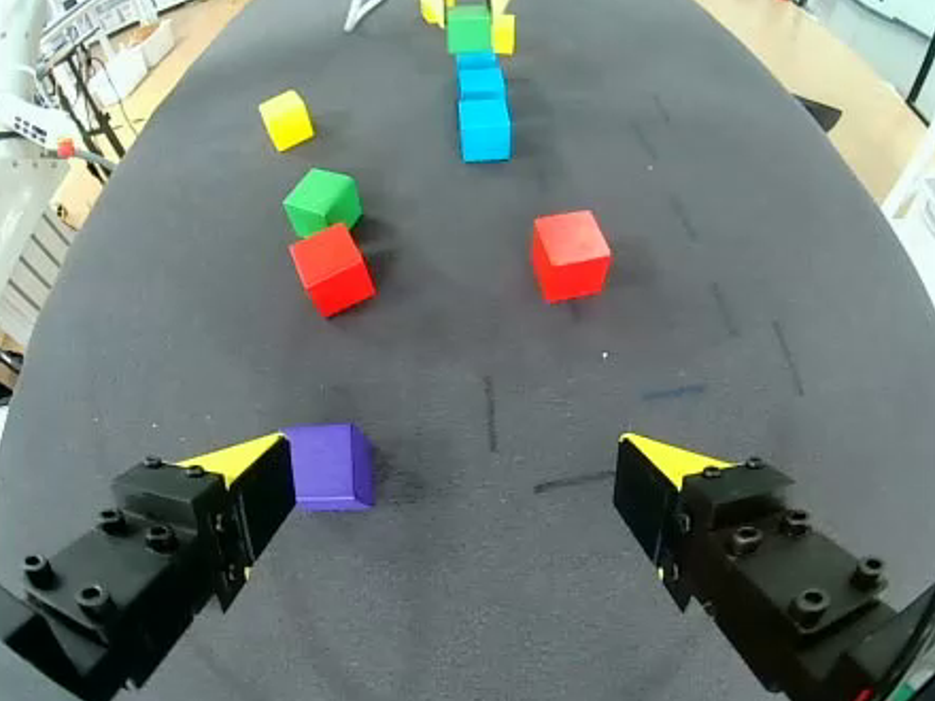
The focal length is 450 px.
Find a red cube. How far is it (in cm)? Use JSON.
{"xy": [572, 258], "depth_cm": 19.9}
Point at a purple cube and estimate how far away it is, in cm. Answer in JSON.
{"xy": [332, 453], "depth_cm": 15.1}
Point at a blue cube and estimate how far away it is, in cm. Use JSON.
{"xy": [483, 117], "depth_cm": 26.6}
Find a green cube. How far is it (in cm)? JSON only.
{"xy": [321, 202], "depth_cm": 22.8}
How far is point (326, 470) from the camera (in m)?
0.147
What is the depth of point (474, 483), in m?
0.173
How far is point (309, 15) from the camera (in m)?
0.480
